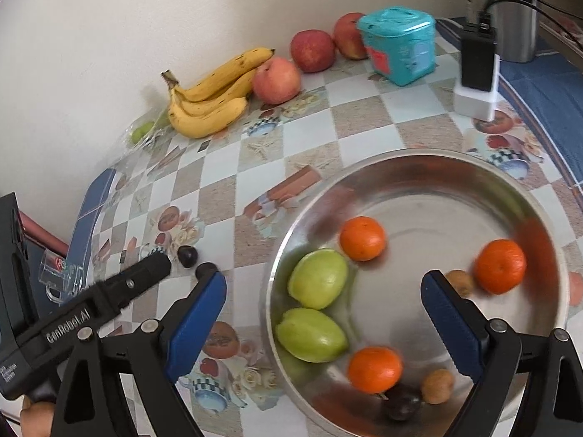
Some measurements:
Question: How wide is the green fruit @ (317,281), for grasping purposes?
Answer: 0.039m.

Question: Distance of the green fruit @ (317,281) relative to the orange fruit @ (499,270)?
Answer: 0.131m.

Question: Which has the larger distance to the camera, the metal bowl or the orange fruit @ (499,270)?
Answer: The metal bowl.

Question: Is it the teal toy box or the green fruit @ (317,281) that's closer to the camera?
Answer: The green fruit.

